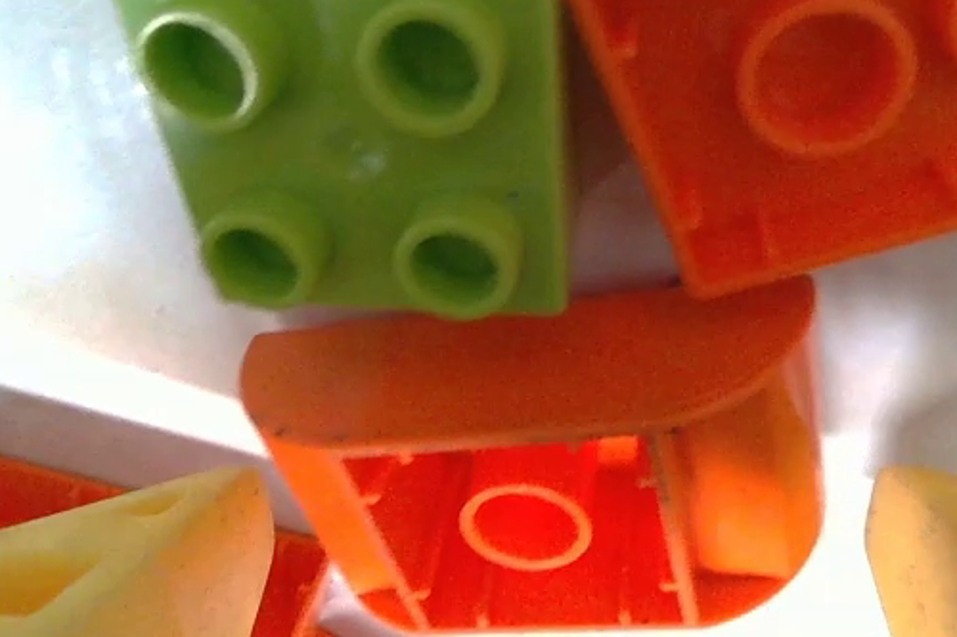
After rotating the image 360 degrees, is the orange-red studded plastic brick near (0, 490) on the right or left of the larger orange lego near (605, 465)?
Left.
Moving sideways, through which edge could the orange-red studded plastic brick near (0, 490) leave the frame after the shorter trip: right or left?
Left.
